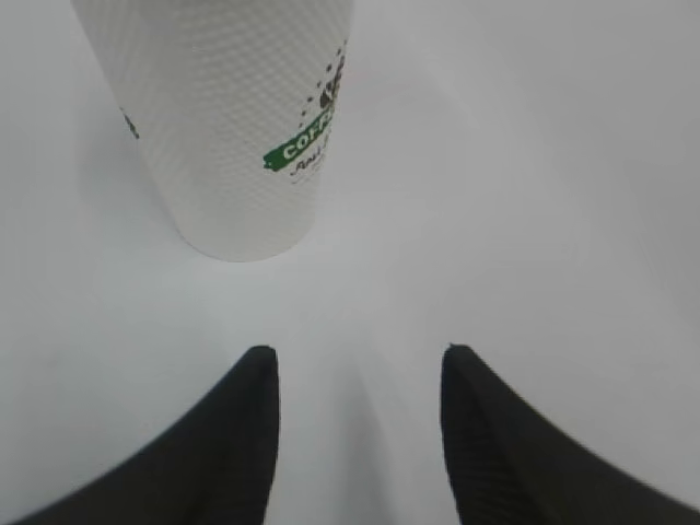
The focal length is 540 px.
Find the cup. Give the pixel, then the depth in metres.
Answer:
(230,120), 0.139 metres

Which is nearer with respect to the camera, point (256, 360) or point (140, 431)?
point (256, 360)

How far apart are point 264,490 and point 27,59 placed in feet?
0.856

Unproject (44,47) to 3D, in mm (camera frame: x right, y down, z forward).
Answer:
(-157, -101, 279)

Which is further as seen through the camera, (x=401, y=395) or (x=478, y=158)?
(x=478, y=158)

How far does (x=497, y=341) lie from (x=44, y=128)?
0.214m

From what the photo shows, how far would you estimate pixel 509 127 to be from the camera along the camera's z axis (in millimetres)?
262

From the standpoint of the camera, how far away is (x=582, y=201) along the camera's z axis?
0.767 ft

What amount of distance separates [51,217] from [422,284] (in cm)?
14.7

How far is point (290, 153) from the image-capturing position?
0.160 m

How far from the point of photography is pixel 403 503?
0.510ft

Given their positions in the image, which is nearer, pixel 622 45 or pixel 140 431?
pixel 140 431

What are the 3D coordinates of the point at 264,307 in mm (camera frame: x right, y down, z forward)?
(-31, 23, 193)

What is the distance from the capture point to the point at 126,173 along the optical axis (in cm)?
22.9

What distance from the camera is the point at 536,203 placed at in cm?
23.1

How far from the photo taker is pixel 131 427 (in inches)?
6.48

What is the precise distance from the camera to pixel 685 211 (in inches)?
9.20

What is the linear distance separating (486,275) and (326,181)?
0.078 metres
